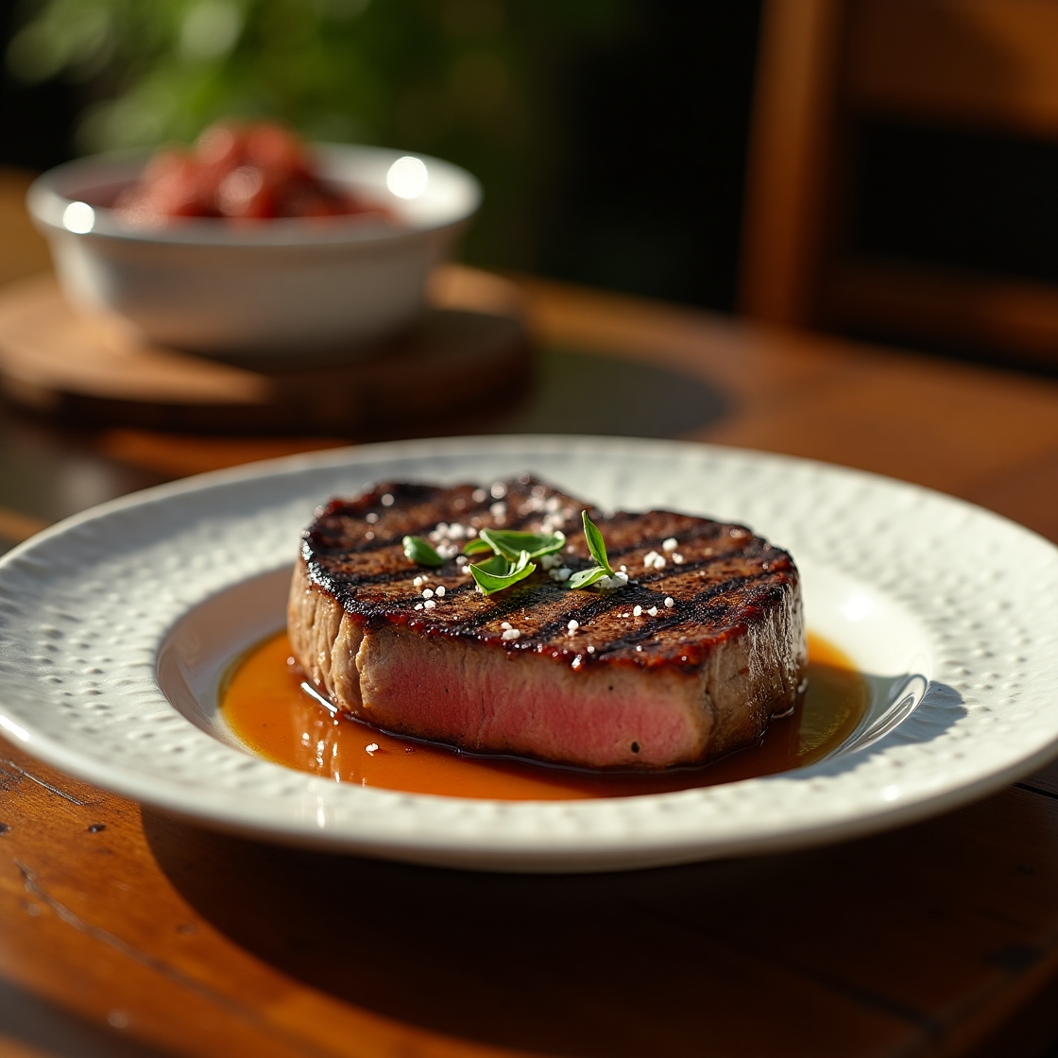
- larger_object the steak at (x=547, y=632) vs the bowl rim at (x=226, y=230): The bowl rim
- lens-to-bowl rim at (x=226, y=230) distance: 0.726 metres
